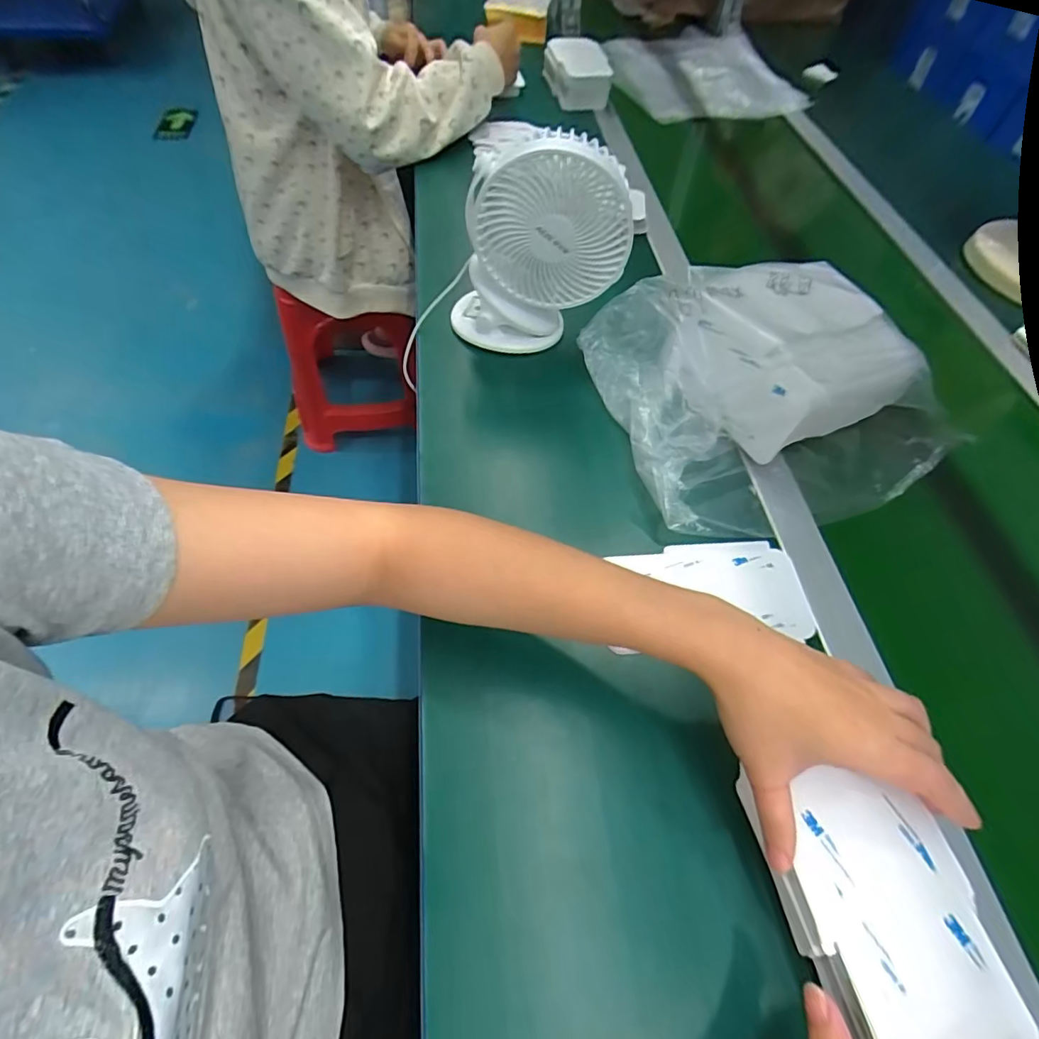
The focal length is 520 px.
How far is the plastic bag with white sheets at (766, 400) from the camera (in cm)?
46.5
